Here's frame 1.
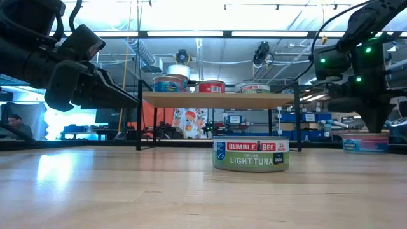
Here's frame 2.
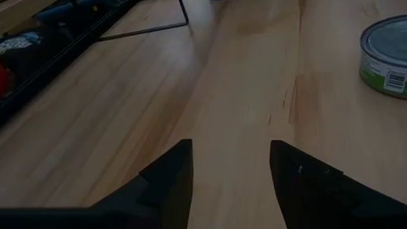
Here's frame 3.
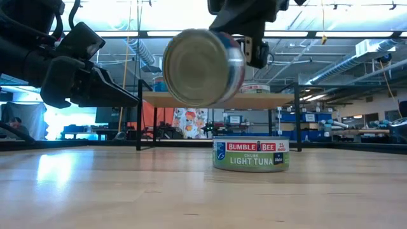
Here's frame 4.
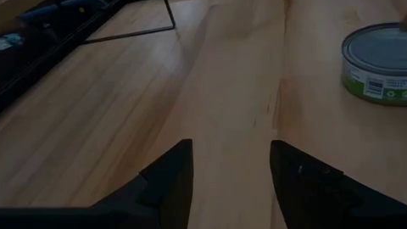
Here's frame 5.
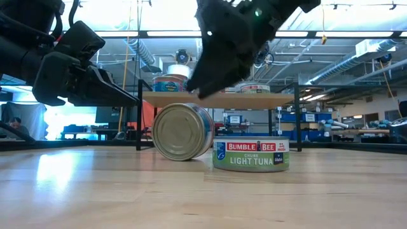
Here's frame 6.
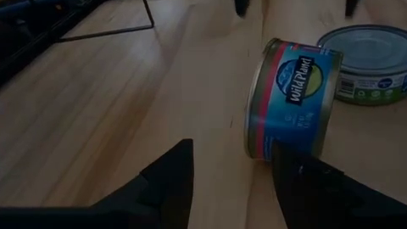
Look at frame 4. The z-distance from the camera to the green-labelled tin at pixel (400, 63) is 21 centimetres.
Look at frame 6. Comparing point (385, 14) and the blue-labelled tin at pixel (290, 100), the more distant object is point (385, 14).
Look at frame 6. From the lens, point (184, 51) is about 37 centimetres away.
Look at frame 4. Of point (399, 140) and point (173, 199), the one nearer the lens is point (173, 199).
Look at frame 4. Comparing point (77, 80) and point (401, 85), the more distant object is point (77, 80).
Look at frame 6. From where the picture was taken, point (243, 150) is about 22 centimetres away.
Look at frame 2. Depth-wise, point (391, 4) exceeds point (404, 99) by 11 centimetres.
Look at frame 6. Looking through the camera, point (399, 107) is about 22 centimetres away.
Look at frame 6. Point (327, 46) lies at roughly 24 centimetres from the camera.
